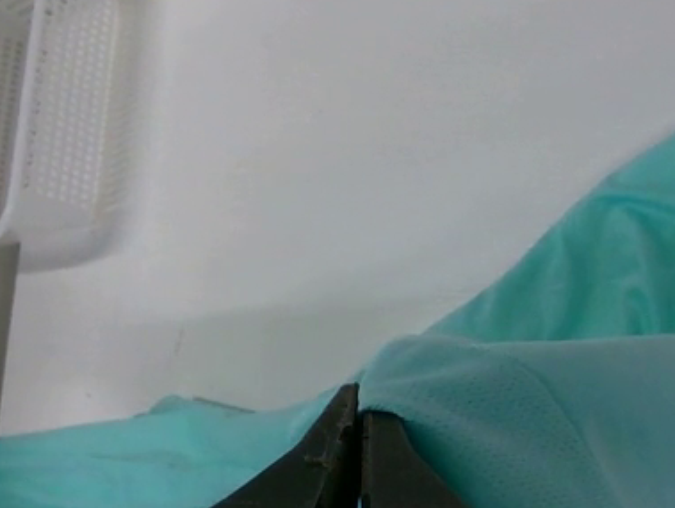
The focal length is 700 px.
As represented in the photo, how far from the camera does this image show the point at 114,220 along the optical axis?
747mm

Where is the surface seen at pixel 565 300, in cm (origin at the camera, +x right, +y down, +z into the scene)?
(13.6, 2.7, 40.8)

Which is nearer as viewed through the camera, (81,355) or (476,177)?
(476,177)

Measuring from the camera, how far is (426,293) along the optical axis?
0.479 meters

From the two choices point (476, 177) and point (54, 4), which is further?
point (54, 4)

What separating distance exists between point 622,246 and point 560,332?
0.061 meters

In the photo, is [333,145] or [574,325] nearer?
[574,325]

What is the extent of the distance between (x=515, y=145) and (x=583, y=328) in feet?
0.436

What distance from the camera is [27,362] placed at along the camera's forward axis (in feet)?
2.644

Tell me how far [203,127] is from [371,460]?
61.3 centimetres

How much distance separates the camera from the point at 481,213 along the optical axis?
0.464m

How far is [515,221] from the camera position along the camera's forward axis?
446 millimetres

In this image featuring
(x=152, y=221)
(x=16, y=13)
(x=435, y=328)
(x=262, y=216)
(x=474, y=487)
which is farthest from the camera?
(x=16, y=13)

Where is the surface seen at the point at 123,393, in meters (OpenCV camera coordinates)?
(-0.205, 0.134, 0.679)

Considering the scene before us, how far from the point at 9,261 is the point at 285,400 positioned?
54.4cm

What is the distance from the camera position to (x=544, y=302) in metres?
0.417

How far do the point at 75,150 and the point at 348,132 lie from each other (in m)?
0.335

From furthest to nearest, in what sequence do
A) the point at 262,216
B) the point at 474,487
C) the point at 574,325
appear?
the point at 262,216
the point at 574,325
the point at 474,487

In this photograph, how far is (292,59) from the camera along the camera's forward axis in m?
0.618

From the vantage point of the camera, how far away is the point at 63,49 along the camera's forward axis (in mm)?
738

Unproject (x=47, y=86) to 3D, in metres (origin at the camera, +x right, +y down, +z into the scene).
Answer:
(-0.281, -0.162, 0.714)

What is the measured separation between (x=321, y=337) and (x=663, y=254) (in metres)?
0.255

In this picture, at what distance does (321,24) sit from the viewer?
1.985ft
